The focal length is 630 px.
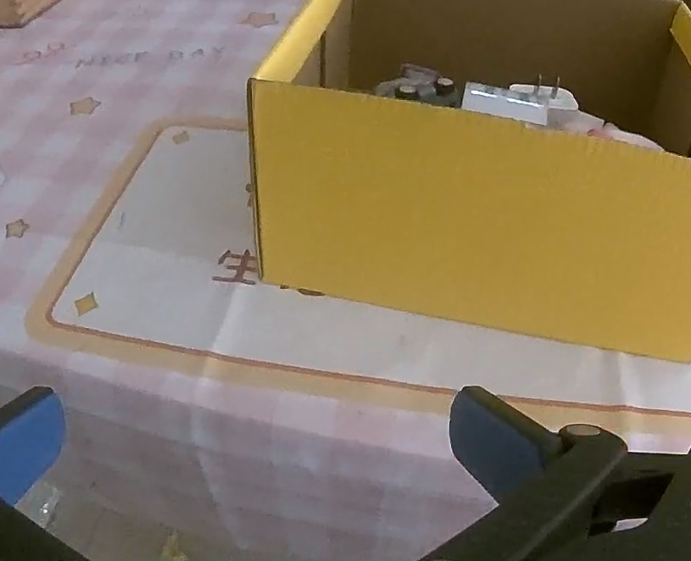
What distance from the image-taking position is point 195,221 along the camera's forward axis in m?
0.356

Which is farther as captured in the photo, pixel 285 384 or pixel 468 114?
pixel 285 384

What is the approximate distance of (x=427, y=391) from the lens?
28.6 cm

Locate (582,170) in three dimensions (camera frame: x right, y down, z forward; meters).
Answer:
(0.095, -0.042, 0.235)

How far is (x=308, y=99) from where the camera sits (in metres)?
0.240

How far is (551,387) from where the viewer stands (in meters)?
0.289

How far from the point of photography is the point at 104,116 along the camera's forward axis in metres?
0.432

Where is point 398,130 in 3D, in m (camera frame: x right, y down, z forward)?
(0.021, -0.058, 0.242)

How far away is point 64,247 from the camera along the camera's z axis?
33.6 centimetres

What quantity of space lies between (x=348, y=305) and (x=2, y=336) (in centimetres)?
17.9

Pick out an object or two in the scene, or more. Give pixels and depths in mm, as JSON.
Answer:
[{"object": "pink checked cloth", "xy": [3, 120], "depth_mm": 427}, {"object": "white plug", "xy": [562, 98], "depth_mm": 378}]

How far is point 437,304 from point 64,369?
0.601ft

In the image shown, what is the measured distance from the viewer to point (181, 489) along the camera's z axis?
31.4 cm

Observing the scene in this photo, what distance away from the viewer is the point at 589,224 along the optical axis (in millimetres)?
252

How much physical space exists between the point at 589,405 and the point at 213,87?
35.1 centimetres

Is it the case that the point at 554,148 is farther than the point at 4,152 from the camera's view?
No

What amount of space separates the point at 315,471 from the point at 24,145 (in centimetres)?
31.1

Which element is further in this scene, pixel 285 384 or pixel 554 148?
pixel 285 384
